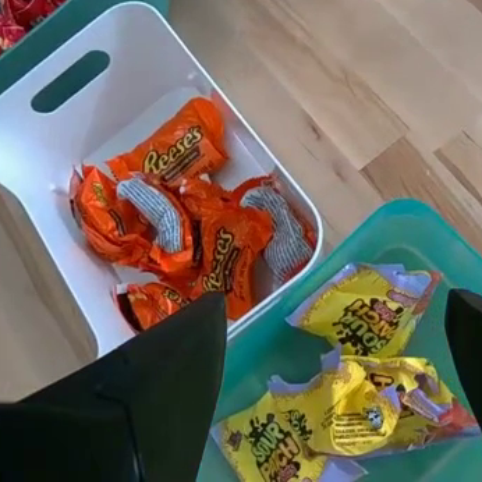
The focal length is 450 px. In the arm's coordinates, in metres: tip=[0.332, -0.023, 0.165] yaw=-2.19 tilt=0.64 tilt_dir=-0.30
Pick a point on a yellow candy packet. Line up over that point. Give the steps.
Yellow candy packet: pixel (364, 312)
Going straight down, the gripper lands at: (379, 329)
Error right in the image ≈ -0.007 m
Error up in the image ≈ 0.008 m
Image right, in the arm's axes = (cos(yaw), sin(yaw)) = (cos(-2.19), sin(-2.19)) = (-0.580, -0.814)
Image up, in the arm's axes = (-sin(yaw), cos(yaw)) = (0.814, -0.580)
Move = error right * image right + error up * image up = -0.007 * (-0.580, -0.814) + 0.008 * (0.814, -0.580) = (0.011, 0.001) m
New position = tip + move = (0.332, -0.023) + (0.011, 0.001) = (0.343, -0.022) m
Distance to move = sqrt(0.011^2 + 0.001^2) = 0.011 m
Lined up before the move (within 0.02 m)? 0.011 < 0.02, so yes
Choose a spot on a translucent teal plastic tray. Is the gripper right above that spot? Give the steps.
Translucent teal plastic tray: pixel (407, 237)
Going straight down, the gripper lands at: (379, 329)
Error right in the image ≈ 0.017 m
Error up in the image ≈ 0.053 m
Image right, in the arm's axes = (cos(yaw), sin(yaw)) = (cos(-2.19), sin(-2.19)) = (-0.580, -0.814)
Image up, in the arm's axes = (-sin(yaw), cos(yaw)) = (0.814, -0.580)
Move = error right * image right + error up * image up = 0.017 * (-0.580, -0.814) + 0.053 * (0.814, -0.580) = (0.033, -0.045) m
New position = tip + move = (0.332, -0.023) + (0.033, -0.045) = (0.365, -0.068) m
Distance to move = sqrt(0.033^2 + (-0.045)^2) = 0.056 m
Lined up (within 0.02 m)? 0.056 >= 0.02, so no
